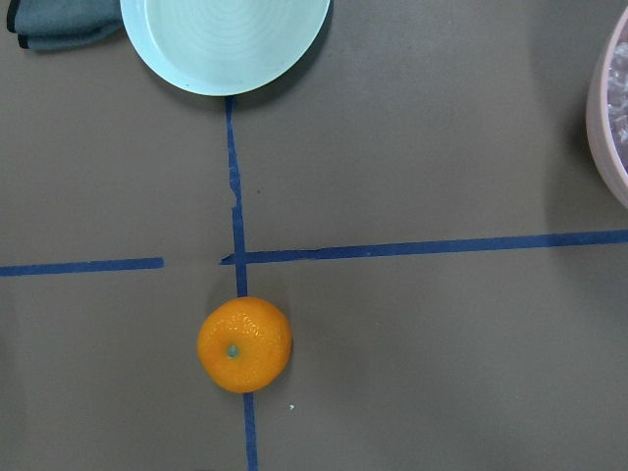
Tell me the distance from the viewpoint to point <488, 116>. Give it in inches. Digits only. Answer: 14.4
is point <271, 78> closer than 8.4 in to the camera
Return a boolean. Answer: false
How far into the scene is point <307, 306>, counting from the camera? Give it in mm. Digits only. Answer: 392
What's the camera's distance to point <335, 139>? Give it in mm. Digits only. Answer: 386
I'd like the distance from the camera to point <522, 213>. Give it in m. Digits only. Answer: 0.363
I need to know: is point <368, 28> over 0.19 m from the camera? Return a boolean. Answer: true
